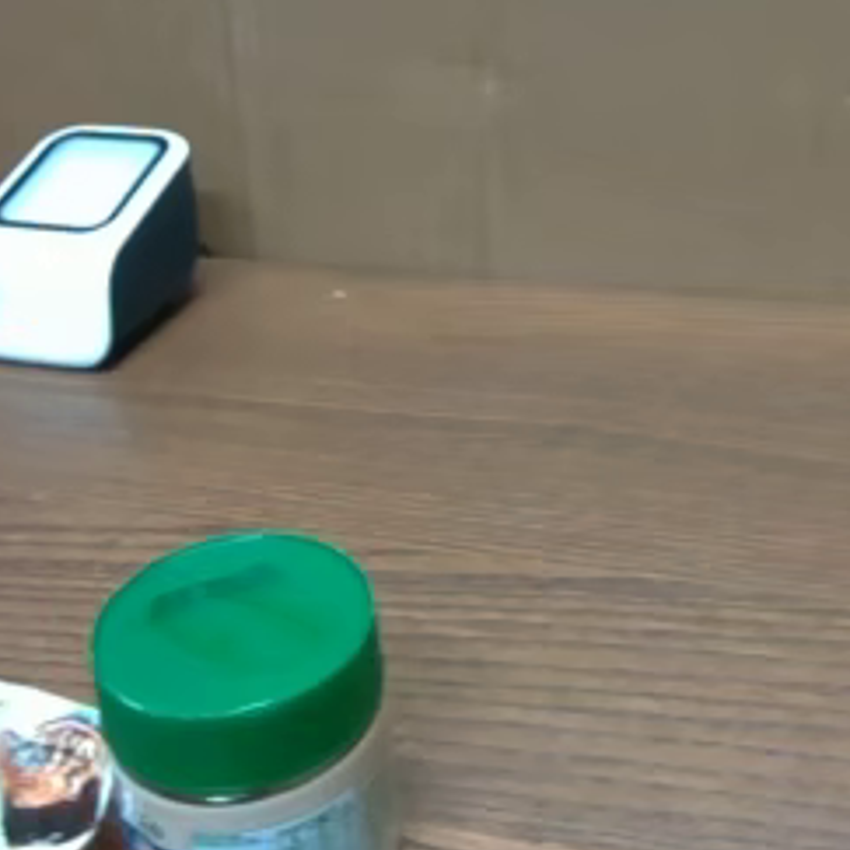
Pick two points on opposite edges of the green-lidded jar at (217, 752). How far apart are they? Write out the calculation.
True size ~ 5.9 cm
Opposite edges: (119, 767), (385, 728)
Size in pixels = sqrt((385 - 119)**2 + (767 - 728)**2) = 269 px
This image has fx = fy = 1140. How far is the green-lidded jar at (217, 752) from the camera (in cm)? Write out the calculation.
Depth = focal length * true size / size in pixels = 1140 * 5.9 / 269 = 25.0 cm
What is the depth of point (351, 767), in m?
0.26
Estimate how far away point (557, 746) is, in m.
0.34
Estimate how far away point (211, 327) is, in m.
0.60
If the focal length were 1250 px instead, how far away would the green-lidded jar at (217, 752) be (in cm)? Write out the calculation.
Depth = focal length * true size / size in pixels = 1250 * 5.9 / 269 = 27.4 cm
